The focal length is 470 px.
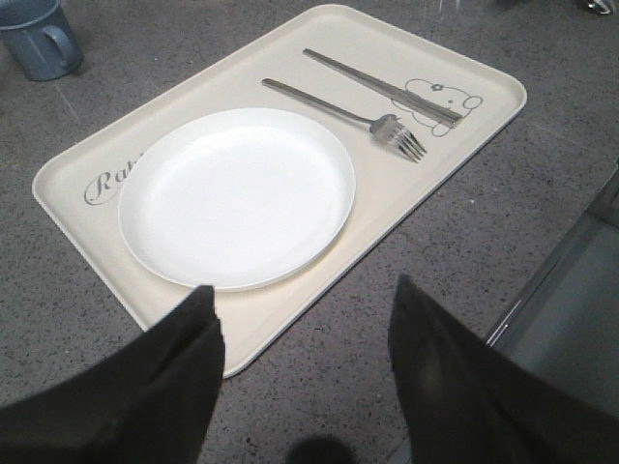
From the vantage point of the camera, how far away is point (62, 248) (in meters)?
0.373

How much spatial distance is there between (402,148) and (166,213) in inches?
7.92

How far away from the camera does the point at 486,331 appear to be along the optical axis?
0.301 metres

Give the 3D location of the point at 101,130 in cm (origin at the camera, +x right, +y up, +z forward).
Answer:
(-19.2, 7.4, 43.8)

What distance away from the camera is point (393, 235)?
1.156ft

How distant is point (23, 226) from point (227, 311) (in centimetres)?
19.8

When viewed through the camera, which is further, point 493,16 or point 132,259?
point 493,16

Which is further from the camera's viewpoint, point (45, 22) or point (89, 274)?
point (45, 22)

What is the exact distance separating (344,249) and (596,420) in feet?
0.918

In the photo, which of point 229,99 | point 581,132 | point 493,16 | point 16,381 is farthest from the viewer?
point 493,16

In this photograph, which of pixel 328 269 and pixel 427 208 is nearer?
pixel 328 269

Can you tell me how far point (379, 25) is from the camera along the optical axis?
20.26 inches

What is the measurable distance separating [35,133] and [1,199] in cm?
8.4

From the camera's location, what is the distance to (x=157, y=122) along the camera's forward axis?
45.5cm

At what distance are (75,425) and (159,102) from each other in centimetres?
43.7

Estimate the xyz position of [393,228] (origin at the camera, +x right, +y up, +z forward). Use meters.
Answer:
(0.062, -0.014, 0.356)

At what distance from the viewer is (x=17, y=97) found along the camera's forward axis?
1.658 feet

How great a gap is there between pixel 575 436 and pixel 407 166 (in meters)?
0.337

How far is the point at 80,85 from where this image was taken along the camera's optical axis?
0.509 m

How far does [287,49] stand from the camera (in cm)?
51.3

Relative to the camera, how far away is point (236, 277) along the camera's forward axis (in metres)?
0.336

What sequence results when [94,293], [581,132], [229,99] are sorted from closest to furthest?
[94,293] → [581,132] → [229,99]

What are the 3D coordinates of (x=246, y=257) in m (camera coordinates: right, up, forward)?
(-0.047, -0.034, 0.347)
